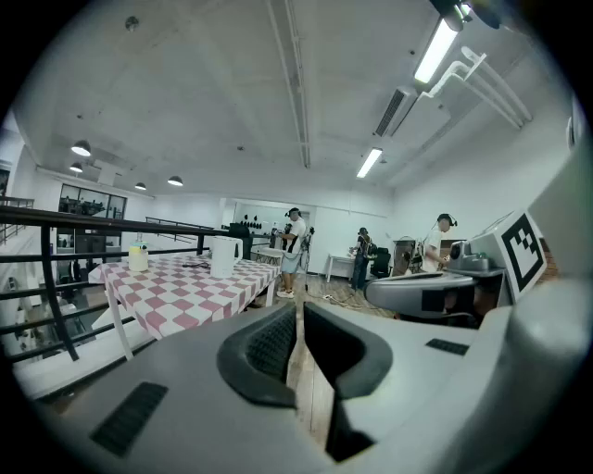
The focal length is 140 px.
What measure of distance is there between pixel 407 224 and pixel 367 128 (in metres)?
2.543

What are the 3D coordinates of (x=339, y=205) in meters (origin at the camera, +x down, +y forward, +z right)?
(-0.905, 4.059, 1.276)

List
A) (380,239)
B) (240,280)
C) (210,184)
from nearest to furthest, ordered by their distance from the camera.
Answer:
(240,280), (380,239), (210,184)

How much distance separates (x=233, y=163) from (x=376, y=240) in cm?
543.6

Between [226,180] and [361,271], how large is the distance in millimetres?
5090

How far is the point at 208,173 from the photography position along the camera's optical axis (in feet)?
14.475

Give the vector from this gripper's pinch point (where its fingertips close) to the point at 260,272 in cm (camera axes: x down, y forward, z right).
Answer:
(24.0, 96.5, -29.7)

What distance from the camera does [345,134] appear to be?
2.547 meters

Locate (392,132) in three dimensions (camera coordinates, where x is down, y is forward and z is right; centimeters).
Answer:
(-156.8, 158.9, 144.3)

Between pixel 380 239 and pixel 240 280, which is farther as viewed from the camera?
pixel 380 239

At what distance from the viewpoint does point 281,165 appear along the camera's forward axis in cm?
422.2

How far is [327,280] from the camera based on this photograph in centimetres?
374.5

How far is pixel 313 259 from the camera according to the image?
13.773 ft

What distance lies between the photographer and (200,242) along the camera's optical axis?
4.556ft

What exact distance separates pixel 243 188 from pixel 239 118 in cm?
222.0

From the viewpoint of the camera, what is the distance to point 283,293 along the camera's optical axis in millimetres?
2333

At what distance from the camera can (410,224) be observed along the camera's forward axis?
2959 mm

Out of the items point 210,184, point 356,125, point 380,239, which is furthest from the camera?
point 210,184

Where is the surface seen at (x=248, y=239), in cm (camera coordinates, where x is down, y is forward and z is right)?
(4.7, 189.1, -67.5)

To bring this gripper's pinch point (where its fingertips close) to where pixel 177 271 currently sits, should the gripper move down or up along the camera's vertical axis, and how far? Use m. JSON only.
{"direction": "down", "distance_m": 0.168}

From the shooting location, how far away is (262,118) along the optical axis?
2440 millimetres

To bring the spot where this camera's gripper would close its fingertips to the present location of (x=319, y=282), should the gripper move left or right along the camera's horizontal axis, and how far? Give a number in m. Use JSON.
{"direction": "right", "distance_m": 0.561}

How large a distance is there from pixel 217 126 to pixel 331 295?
15.486 feet

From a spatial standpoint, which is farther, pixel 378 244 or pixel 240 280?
pixel 378 244

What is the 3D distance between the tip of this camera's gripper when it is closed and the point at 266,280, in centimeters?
101.1

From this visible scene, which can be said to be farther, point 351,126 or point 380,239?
point 380,239

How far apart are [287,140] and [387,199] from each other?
3.461 m
